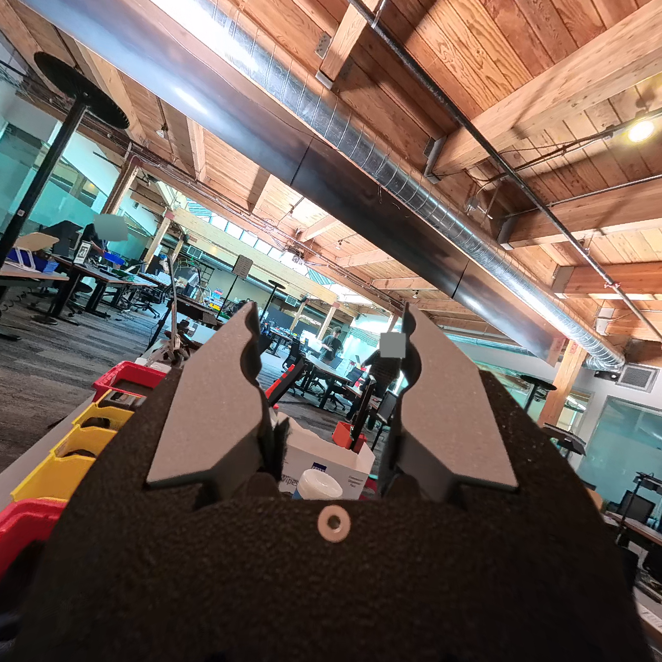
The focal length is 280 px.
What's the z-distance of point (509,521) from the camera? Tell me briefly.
Point (509,521) sits about 5.4 centimeters away.
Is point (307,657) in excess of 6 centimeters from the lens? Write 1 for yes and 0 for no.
0
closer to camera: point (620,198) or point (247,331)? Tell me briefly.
Point (247,331), I think.
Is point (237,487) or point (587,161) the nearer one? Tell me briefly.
point (237,487)
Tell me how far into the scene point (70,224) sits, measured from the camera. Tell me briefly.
Approximately 234.6 centimeters.
